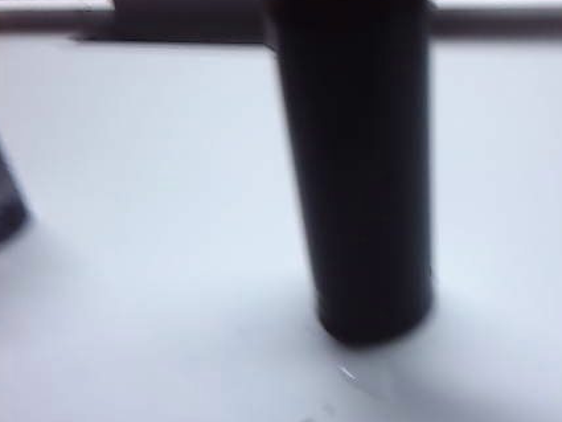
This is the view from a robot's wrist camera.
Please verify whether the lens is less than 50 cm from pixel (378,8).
Yes

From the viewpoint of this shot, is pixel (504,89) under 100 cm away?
Yes

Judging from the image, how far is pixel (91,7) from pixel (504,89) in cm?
67.4 cm

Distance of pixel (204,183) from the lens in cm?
I'd estimate 46.0 cm.

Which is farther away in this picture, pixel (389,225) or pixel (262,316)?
Pixel (262,316) is further.

